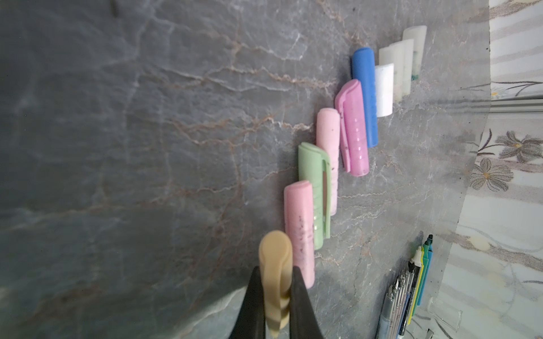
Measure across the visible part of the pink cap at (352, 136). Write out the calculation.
Actual size ≈ 5.7 cm
Edges: (346, 83), (358, 176)
Apparent size = √((358 − 346)² + (176 − 83)²) = 94 px
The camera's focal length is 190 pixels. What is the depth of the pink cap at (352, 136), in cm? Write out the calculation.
Distance from the camera = focal length × actual size ÷ apparent size = 190 × 5.7 ÷ 94 = 11.5 cm
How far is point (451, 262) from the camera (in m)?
0.635
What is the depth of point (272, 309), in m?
0.070
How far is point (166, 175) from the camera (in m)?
0.066
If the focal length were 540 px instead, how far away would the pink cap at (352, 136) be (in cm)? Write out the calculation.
Distance from the camera = focal length × actual size ÷ apparent size = 540 × 5.7 ÷ 94 = 32.7 cm
